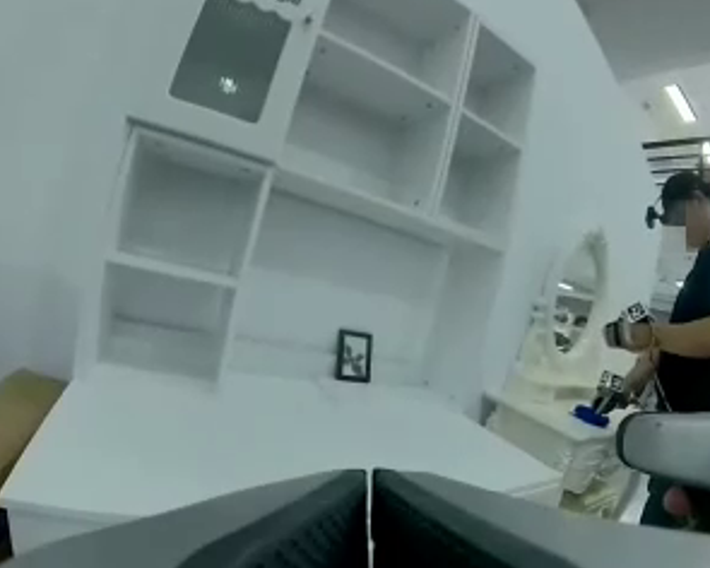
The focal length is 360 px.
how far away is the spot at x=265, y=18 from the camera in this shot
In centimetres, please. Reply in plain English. The distance from the camera to the spot at x=265, y=18 is 68.9 centimetres.
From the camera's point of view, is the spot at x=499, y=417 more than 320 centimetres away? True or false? false
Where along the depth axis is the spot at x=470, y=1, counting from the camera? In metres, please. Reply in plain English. The spot at x=470, y=1 sits 1.253 metres from the camera.
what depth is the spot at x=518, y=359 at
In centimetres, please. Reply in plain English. The spot at x=518, y=359 appears at a camera distance of 157.3 centimetres.
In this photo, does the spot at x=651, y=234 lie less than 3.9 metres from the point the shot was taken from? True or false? true
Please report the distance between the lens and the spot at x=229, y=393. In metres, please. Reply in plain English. Seen from the camera, the spot at x=229, y=393 lies at a depth of 0.811 metres.
